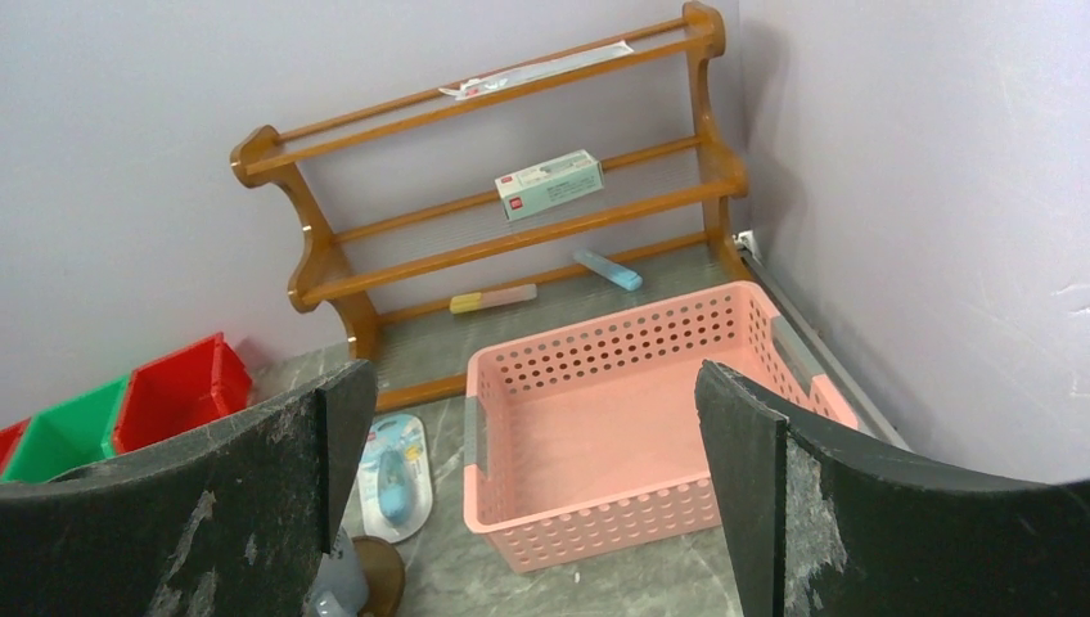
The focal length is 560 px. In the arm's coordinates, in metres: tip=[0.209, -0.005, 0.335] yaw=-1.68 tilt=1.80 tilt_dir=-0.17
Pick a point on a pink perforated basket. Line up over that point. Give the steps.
Pink perforated basket: at (588, 485)
Where the gripper would land: below the image
Error right in the image ≈ -0.041 m
Error up in the image ≈ 0.203 m
Image right, in the arm's axes = (cos(yaw), sin(yaw)) = (cos(-1.68), sin(-1.68)) = (-0.109, -0.994)
Image up, in the arm's axes = (-sin(yaw), cos(yaw)) = (0.994, -0.109)
Move = error right · image right + error up · image up = -0.041 · (-0.109, -0.994) + 0.203 · (0.994, -0.109) = (0.206, 0.019) m
Goal = tip + move = (0.209, -0.005) + (0.206, 0.019) = (0.415, 0.014) m
Distance to move = √(0.206² + 0.019²) = 0.207 m
Lined up before the move (within 0.02 m)? 0.207 ≥ 0.02, so no
